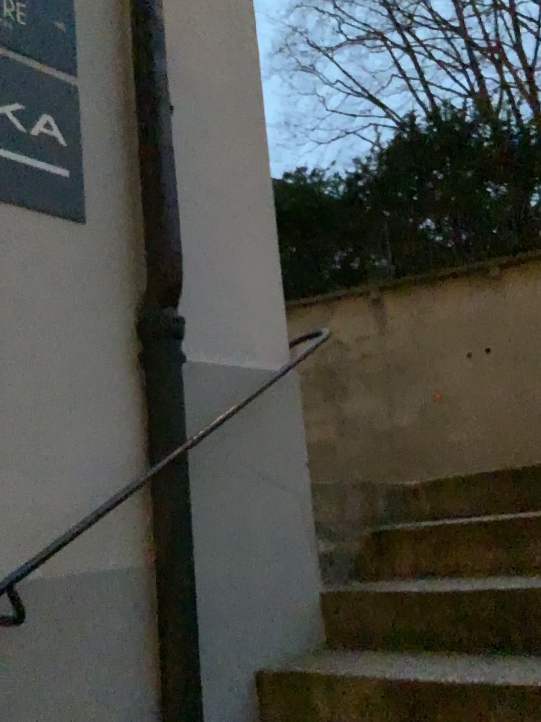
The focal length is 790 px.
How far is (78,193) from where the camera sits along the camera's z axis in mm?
2150

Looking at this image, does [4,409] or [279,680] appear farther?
[279,680]

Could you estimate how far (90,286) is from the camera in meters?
2.12

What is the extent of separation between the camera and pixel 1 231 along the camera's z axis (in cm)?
193

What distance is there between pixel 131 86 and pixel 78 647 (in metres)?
1.59

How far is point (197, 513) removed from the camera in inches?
87.2

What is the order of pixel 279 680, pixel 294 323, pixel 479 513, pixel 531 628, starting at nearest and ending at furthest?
pixel 531 628, pixel 279 680, pixel 479 513, pixel 294 323

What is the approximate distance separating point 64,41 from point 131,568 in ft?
4.76

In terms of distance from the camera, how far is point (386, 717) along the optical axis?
6.27 feet

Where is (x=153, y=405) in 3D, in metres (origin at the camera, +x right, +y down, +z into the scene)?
(-0.32, 0.12, 2.19)

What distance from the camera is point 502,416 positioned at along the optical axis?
2792mm

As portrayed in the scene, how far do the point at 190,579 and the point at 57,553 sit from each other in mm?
390

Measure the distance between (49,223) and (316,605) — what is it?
4.55ft

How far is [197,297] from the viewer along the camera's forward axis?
239cm

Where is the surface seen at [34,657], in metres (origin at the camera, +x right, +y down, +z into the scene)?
(-0.53, 0.66, 1.78)

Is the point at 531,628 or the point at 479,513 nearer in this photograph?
the point at 531,628

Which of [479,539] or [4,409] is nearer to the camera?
[4,409]

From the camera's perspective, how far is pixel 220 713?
212 centimetres

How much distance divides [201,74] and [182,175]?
42 centimetres

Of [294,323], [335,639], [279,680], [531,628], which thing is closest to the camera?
[531,628]

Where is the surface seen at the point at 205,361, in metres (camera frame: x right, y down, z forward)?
(-0.19, 0.00, 2.35)

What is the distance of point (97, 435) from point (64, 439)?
0.34 feet

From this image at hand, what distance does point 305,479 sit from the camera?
8.49ft
